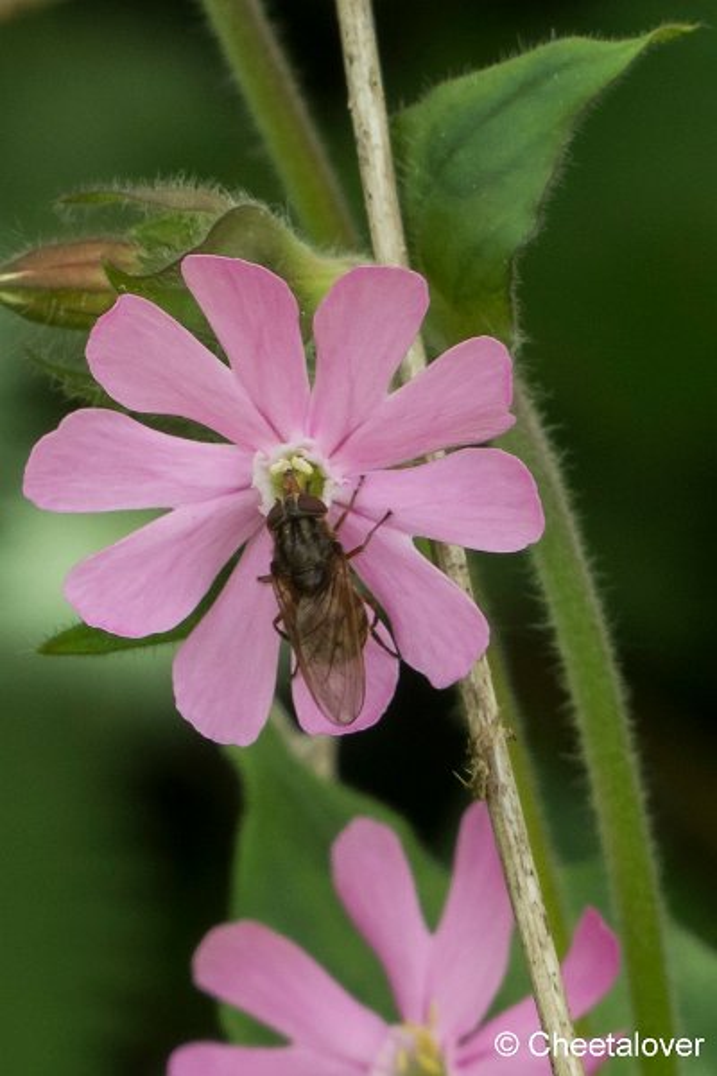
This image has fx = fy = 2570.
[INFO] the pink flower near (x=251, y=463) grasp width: 2.1 cm
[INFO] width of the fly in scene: 0.3 cm
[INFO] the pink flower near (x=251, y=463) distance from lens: 11.4 cm
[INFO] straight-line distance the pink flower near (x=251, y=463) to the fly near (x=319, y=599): 0.7 cm
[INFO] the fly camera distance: 11.2 cm
